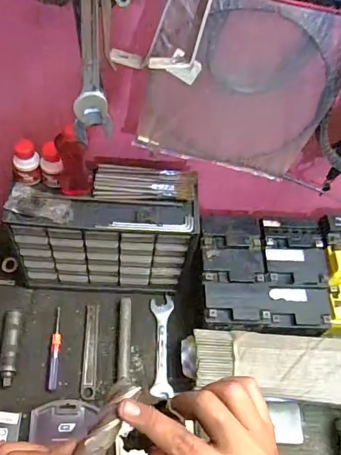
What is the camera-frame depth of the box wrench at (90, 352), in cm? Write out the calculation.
Opposite edges: (93, 304), (87, 401)
Real span across the line of sight ≈ 17.2 cm
Apparent span = sqrt((93 - 87)^2 + (401 - 304)^2) = 97 px
Focal length ≈ 430 px
Depth = focal length * real span / apparent span = 430 * 17.2 / 97 = 76.2 cm
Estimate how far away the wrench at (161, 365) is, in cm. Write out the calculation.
Opposite edges: (165, 296), (164, 399)
Real span across the line of sight ≈ 18.5 cm
Apparent span = sqrt((165 - 164)^2 + (399 - 296)^2) = 103 px
Depth = focal length * real span / apparent span = 430 * 18.5 / 103 = 77.2 cm
